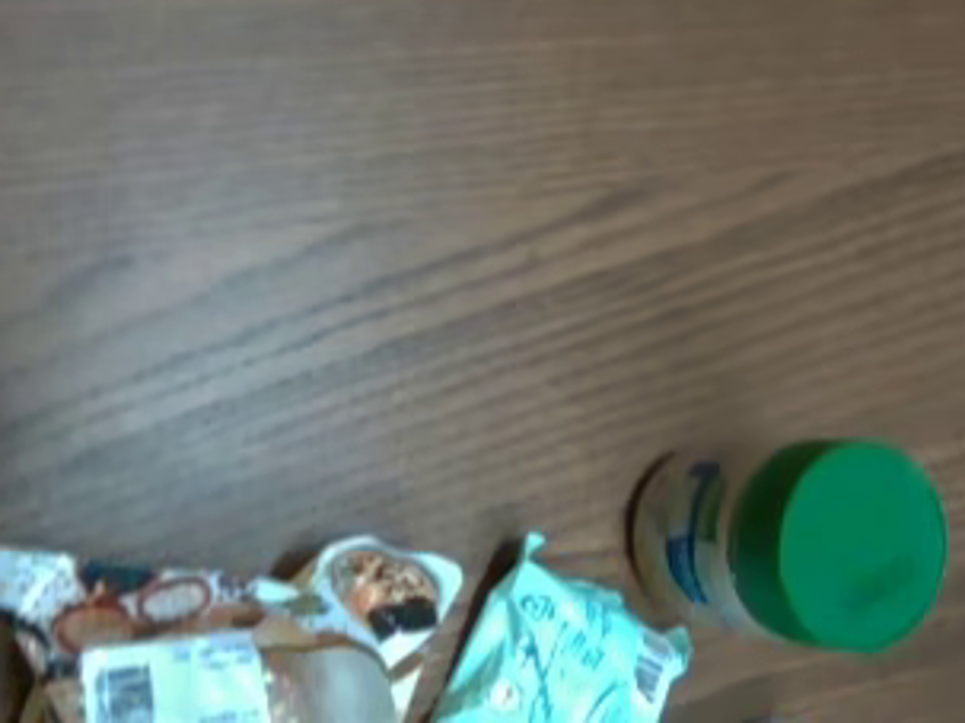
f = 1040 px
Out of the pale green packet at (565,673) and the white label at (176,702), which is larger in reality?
the pale green packet
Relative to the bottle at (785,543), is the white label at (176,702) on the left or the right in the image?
left
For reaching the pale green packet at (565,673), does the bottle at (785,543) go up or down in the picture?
down
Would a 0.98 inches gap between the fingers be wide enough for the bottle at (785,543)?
no
